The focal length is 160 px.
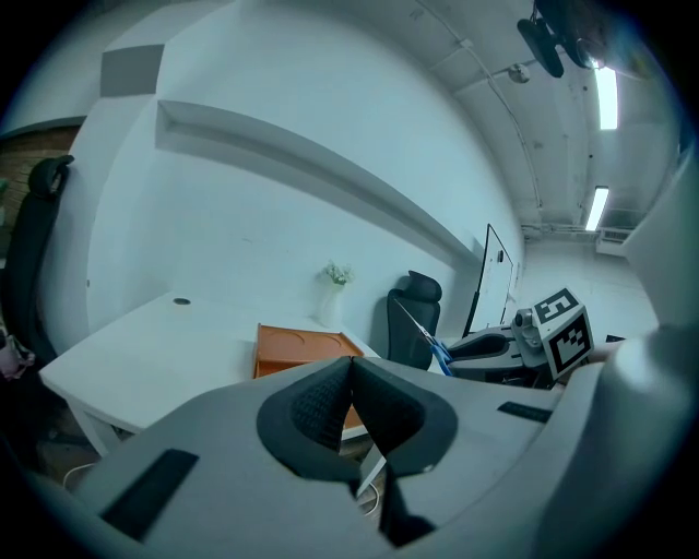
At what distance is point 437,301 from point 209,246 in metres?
1.43

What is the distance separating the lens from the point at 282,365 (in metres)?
0.30

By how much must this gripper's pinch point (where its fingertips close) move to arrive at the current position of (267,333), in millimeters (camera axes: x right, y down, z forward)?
(-215, 80, 258)

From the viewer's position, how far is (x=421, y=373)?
0.266 ft

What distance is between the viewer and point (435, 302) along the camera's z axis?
3.885 ft

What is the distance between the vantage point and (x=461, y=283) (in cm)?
159.6

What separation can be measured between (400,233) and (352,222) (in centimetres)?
35.8

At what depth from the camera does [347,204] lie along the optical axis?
0.81 m

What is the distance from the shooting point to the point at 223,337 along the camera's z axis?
1.342 feet

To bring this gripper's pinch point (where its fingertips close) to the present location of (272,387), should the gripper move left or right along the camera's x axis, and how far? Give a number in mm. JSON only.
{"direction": "left", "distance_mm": 45}

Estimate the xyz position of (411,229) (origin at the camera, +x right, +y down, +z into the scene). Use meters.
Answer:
(0.405, -0.337, 1.060)

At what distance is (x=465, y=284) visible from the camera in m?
1.66

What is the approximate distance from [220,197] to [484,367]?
90.6cm

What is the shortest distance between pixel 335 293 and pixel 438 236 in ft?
3.20

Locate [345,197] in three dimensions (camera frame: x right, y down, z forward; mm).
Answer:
(-31, -422, 792)

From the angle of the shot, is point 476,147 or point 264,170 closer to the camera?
point 264,170

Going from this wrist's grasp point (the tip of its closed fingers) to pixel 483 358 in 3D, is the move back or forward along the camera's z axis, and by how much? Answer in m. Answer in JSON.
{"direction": "forward", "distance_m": 0.059}

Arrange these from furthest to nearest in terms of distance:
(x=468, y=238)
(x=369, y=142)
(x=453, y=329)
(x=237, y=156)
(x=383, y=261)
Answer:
(x=453, y=329) > (x=468, y=238) > (x=383, y=261) > (x=369, y=142) > (x=237, y=156)

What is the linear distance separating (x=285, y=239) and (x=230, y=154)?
0.45 metres

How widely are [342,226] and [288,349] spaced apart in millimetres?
649

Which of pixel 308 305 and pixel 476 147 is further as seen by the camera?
pixel 476 147

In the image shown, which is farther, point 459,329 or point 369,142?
point 459,329

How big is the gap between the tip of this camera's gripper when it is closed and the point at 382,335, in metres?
1.10

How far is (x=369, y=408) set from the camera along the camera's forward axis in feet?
0.27

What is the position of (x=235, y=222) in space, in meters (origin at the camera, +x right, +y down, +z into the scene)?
(-0.481, -0.237, 0.580)

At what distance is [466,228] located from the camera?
1278 millimetres

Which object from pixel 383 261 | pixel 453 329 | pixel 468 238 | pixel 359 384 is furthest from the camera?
pixel 453 329
